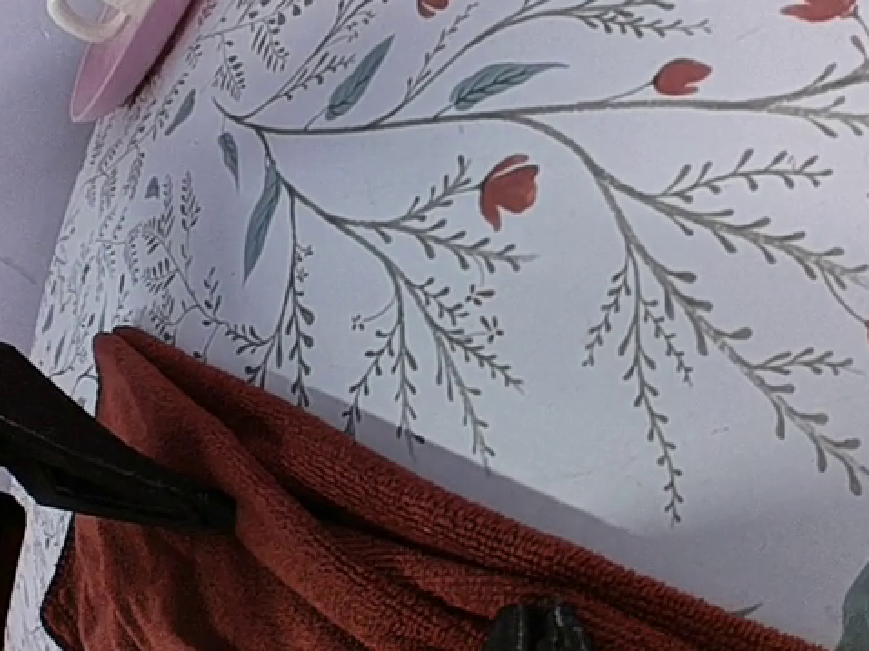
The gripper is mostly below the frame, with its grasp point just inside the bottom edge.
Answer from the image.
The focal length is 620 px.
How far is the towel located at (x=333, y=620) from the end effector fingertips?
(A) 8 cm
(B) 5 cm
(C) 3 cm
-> (B)
